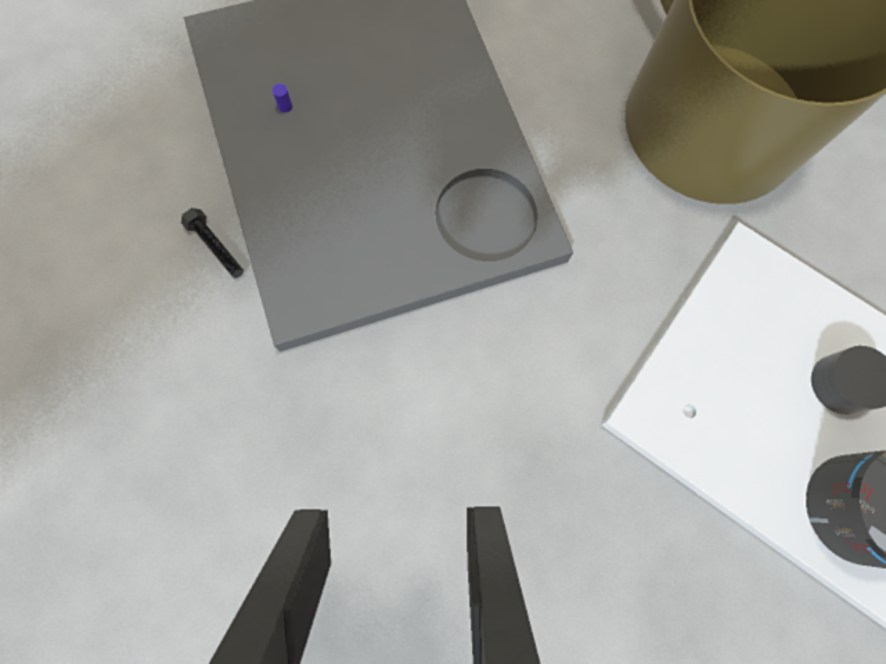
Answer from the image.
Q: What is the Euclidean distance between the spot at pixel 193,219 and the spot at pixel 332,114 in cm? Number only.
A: 8
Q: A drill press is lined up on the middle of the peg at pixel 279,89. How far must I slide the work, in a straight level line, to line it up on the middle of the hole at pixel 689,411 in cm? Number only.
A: 23
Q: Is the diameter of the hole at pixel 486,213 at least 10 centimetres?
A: no
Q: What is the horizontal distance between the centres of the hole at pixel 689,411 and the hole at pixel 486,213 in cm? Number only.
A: 12
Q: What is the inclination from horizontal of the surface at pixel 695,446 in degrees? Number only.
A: 0
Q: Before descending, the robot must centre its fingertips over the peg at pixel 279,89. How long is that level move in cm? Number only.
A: 19
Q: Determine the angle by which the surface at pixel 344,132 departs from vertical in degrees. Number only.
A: 90
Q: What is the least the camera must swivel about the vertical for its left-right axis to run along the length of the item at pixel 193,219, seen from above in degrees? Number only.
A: 49
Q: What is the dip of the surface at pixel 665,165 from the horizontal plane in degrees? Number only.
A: 89
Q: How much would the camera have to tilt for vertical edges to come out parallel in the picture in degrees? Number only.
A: 74
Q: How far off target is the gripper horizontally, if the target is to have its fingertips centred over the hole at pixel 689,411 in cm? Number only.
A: 12
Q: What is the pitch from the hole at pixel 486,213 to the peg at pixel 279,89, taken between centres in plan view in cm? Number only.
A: 11
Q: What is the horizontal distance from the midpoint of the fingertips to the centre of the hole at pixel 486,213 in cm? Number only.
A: 13
